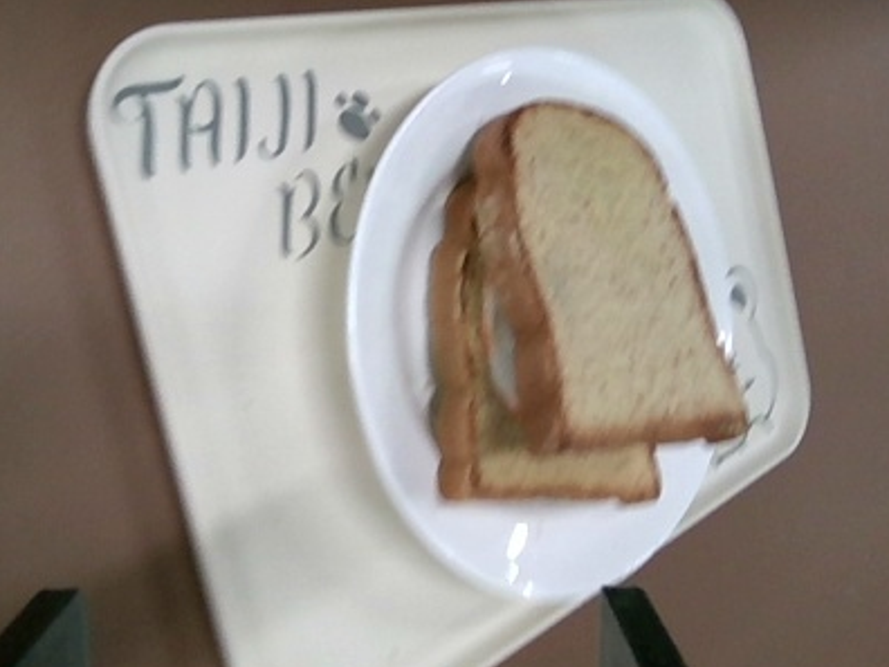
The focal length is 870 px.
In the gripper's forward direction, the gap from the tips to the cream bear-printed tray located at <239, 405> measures 0.14 m.
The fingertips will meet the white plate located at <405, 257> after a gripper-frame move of 0.01 m right, 0.05 m up and 0.19 m forward.
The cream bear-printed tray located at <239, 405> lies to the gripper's left.
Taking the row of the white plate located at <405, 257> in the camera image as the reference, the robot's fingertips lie below it.
